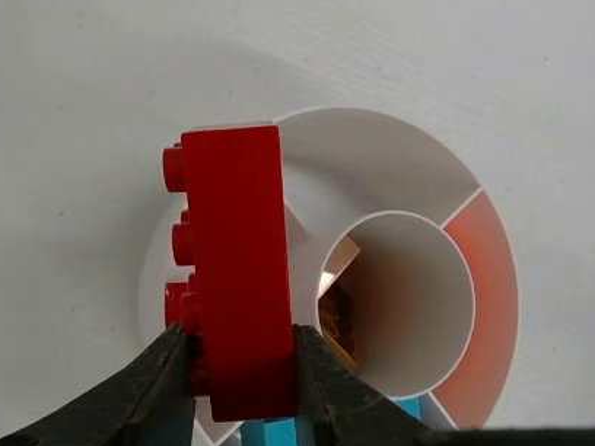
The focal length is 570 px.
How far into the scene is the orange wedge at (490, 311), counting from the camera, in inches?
approximately 9.6 inches

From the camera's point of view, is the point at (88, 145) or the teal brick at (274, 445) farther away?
the point at (88, 145)

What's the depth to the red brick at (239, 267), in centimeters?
approximately 11.9 centimeters

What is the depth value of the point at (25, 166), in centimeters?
approximately 25.6 centimeters

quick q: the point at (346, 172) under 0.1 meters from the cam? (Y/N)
N

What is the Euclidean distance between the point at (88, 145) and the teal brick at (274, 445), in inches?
approximately 6.5 inches

